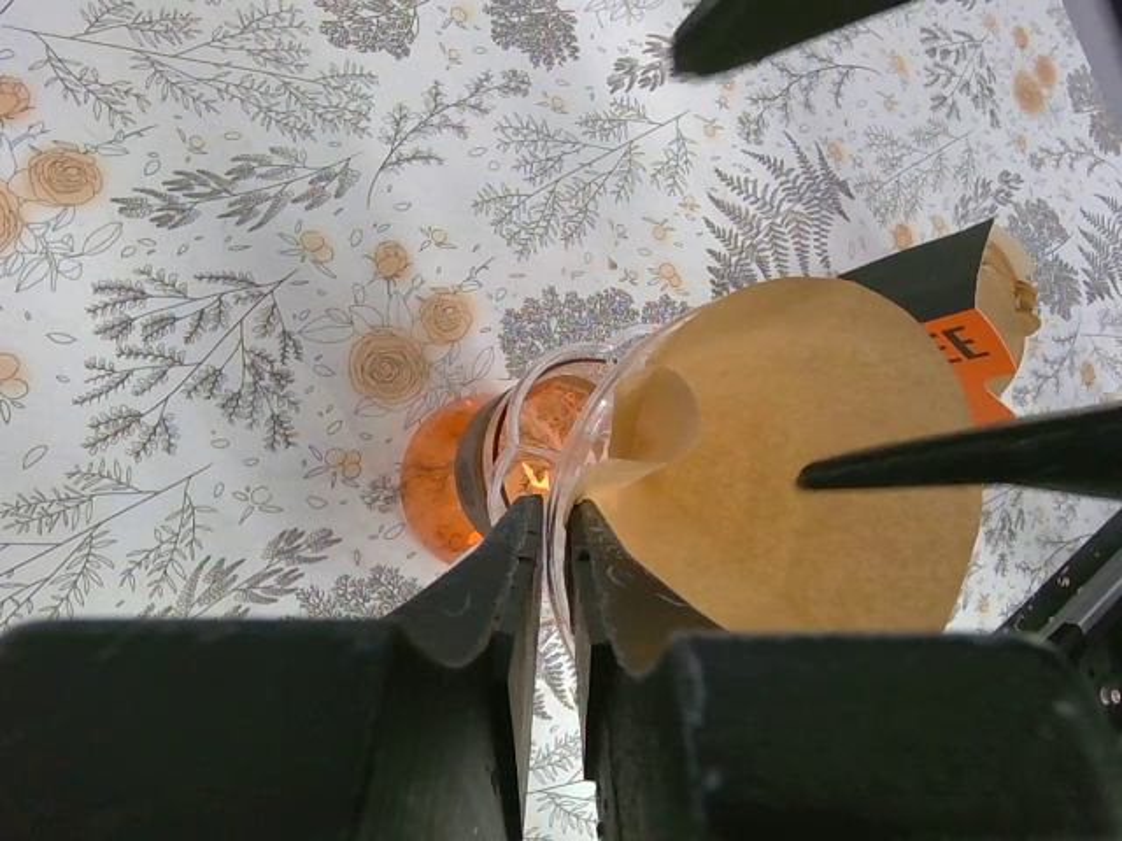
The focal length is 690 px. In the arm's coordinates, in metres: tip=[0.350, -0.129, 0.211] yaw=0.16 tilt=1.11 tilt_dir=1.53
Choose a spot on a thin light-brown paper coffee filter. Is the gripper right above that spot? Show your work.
Thin light-brown paper coffee filter: pixel (803, 368)
Where the gripper would land: (554, 515)
Gap right in the picture: about 0.051 m
Gap up in the picture: about 0.034 m
Picture right, in the arm's axes = (cos(yaw), sin(yaw)) = (cos(0.16), sin(0.16)) = (0.987, 0.159)
Picture up, in the arm's axes = (-sin(yaw), cos(yaw)) = (-0.159, 0.987)
Move = gap right * picture right + gap up * picture up = 0.051 * (0.987, 0.159) + 0.034 * (-0.159, 0.987) = (0.045, 0.042) m
New position = tip + move = (0.350, -0.129) + (0.045, 0.042) = (0.395, -0.087) m
Length of the move = sqrt(0.045^2 + 0.042^2) = 0.062 m
Lined up (within 0.02 m)? 0.062 >= 0.02, so no
